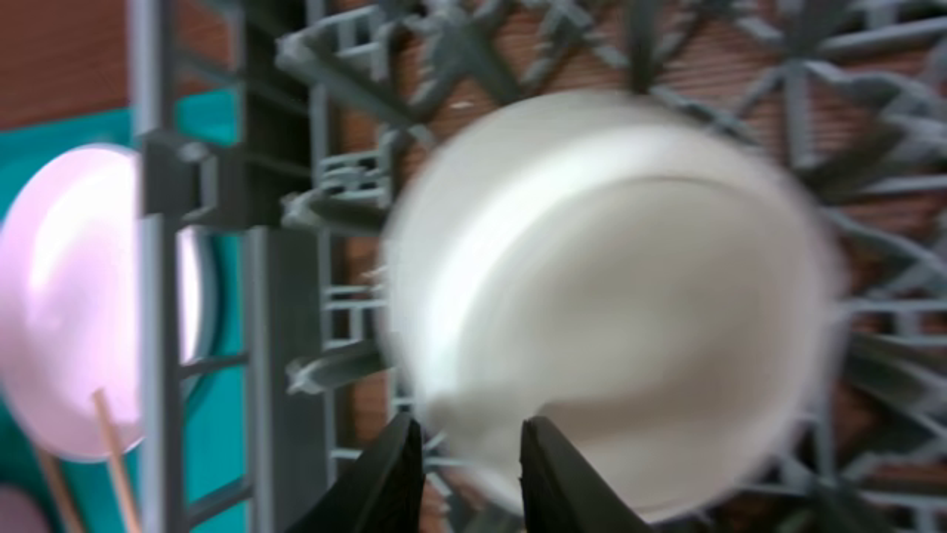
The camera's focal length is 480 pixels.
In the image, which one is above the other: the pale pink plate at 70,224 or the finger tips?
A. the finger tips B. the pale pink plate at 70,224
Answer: B.
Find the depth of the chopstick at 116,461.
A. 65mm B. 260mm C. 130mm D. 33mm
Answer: B.
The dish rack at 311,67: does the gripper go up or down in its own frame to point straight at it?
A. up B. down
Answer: A.
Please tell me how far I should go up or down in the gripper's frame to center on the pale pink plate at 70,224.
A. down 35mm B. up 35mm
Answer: A.
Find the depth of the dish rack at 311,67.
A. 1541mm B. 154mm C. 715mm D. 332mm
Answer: B.
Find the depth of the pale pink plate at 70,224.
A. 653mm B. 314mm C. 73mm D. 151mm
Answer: B.
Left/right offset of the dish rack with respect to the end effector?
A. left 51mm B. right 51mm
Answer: A.
